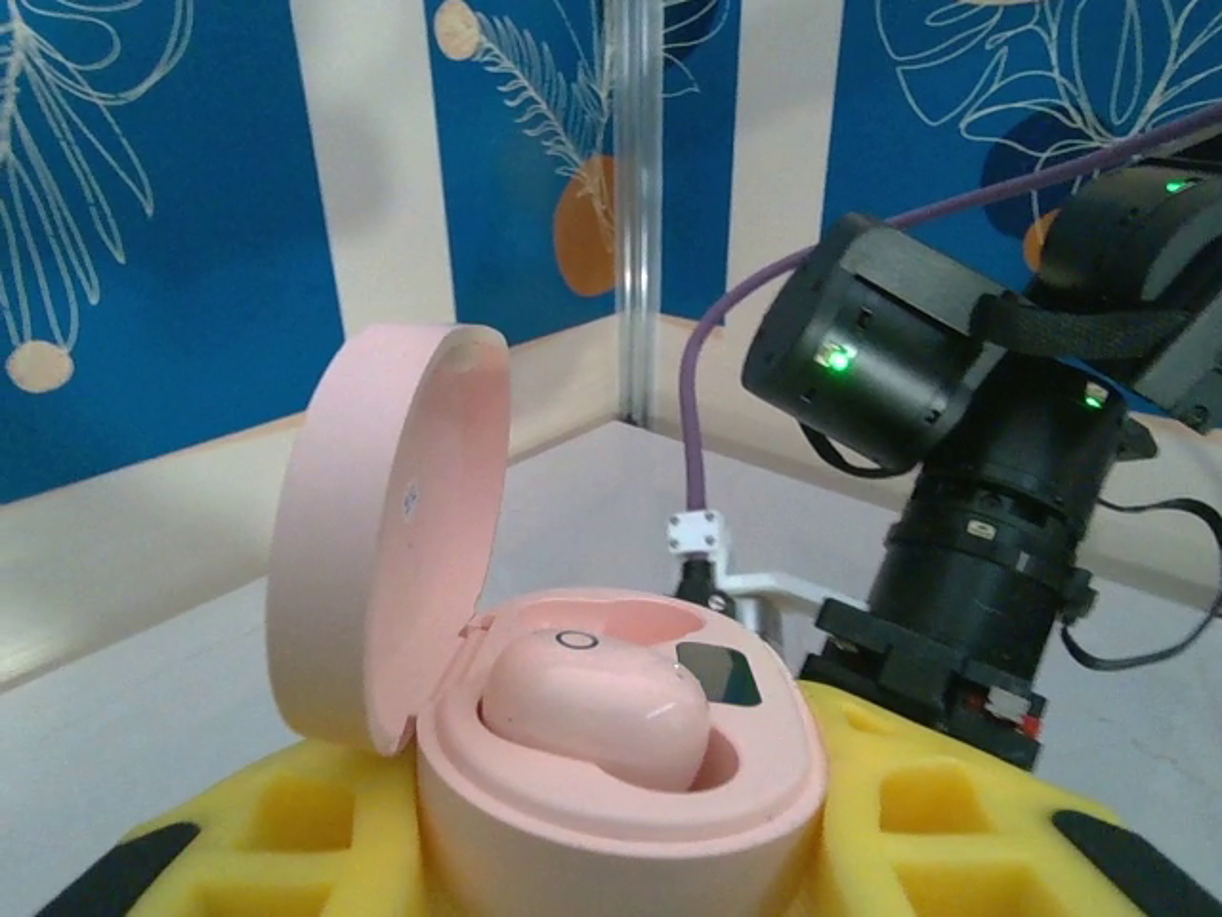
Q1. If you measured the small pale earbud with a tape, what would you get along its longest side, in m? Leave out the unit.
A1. 0.021

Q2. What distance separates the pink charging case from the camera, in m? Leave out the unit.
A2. 0.056

